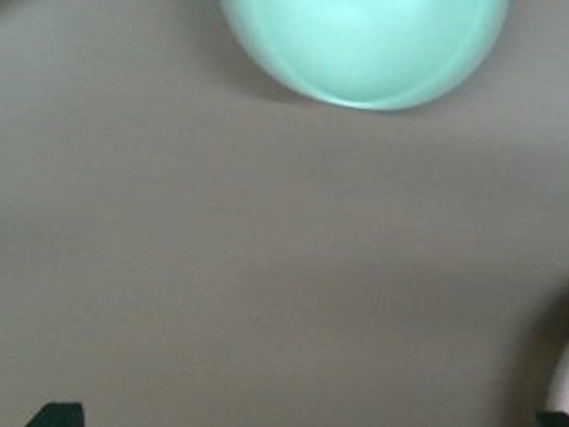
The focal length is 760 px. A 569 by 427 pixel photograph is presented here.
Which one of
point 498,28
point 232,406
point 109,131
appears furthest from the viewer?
point 232,406

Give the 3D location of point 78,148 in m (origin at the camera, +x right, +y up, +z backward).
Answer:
(-0.111, 0.036, -0.418)

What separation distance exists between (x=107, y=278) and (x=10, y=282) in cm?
5.1

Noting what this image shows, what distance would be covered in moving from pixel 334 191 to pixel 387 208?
0.107 ft

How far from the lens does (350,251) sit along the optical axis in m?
0.438

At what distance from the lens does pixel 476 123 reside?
1.414 feet

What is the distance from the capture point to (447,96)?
1.401ft

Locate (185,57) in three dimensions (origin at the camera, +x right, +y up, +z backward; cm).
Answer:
(-5.3, 8.6, -41.4)

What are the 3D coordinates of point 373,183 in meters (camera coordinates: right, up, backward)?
(0.052, 0.018, -0.433)

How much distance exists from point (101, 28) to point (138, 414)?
217mm

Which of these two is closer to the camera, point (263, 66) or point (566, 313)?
point (263, 66)

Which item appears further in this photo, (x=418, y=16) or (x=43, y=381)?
(x=43, y=381)

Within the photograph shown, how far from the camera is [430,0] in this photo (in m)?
0.400

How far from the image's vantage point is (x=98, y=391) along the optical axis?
0.440m

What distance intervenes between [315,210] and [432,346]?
0.358 ft

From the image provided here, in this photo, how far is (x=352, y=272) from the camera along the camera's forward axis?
440 mm

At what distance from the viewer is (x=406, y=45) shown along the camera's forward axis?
1.322 feet

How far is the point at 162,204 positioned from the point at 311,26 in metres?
0.128

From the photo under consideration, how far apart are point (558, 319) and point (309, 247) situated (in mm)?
161

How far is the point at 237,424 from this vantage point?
0.449m

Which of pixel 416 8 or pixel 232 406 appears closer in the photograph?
pixel 416 8

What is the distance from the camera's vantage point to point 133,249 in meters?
0.429

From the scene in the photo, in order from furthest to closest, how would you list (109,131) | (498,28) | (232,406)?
(232,406)
(109,131)
(498,28)
